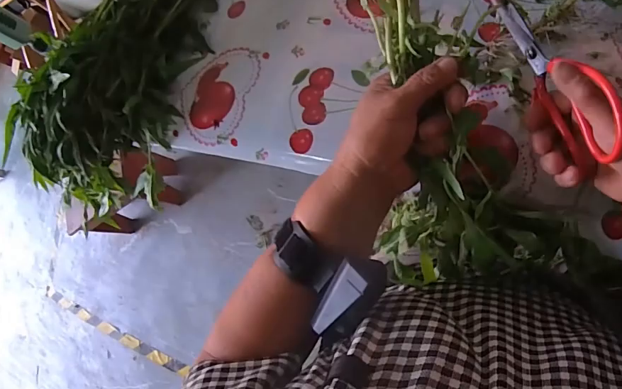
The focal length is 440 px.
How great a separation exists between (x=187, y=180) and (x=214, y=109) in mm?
1171

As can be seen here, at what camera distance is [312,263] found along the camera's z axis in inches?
13.10

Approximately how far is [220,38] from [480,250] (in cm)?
40.1

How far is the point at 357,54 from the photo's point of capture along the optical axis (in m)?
0.437

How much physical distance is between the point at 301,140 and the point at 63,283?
6.455 ft

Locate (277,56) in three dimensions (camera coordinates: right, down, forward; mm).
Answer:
(-42, -157, 476)

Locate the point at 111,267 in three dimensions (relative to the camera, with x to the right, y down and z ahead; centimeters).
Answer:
(-85.2, 26.0, 169.1)

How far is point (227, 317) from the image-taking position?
35.8 cm

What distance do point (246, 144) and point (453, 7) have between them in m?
0.257

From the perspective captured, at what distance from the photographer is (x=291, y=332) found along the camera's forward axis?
34.3 centimetres

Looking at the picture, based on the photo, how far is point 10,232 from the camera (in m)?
2.365

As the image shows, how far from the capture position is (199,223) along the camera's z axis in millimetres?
1460

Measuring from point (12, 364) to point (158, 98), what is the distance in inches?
104.22

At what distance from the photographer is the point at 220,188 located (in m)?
1.489

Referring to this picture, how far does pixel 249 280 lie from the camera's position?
35.6 centimetres

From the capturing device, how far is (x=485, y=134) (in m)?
0.359

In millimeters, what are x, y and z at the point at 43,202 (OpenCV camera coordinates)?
(-1595, -49, 2243)
